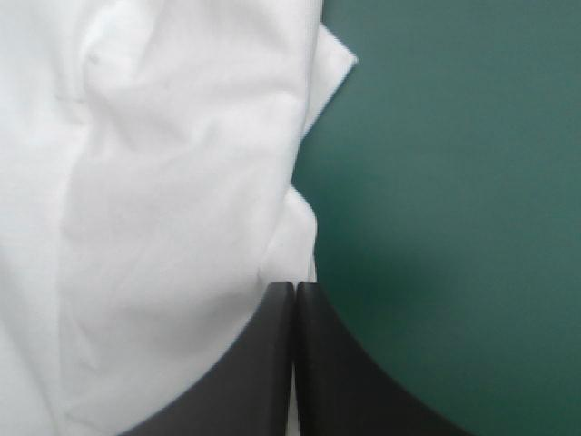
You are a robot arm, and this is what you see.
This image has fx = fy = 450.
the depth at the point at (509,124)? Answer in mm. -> 165 mm
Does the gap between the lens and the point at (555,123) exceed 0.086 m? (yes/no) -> Yes
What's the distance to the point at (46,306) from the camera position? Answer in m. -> 0.174 m
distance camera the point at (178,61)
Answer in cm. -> 17.0 cm
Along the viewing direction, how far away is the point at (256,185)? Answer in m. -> 0.165 m
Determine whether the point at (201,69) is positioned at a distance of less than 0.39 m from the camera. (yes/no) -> Yes
